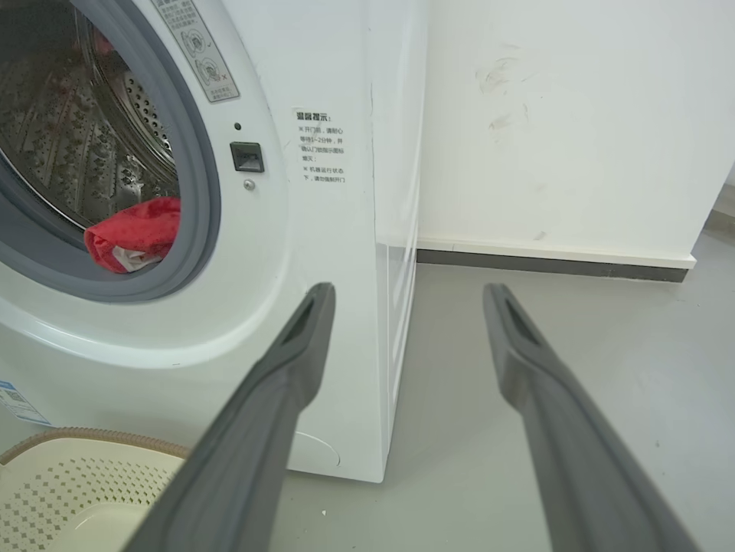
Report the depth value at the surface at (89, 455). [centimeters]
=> 50.4
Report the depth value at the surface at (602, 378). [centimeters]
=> 68.8
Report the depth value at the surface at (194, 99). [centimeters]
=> 27.9
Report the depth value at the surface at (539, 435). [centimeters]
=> 7.2
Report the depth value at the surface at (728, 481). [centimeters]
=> 51.4
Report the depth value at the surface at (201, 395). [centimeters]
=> 47.4
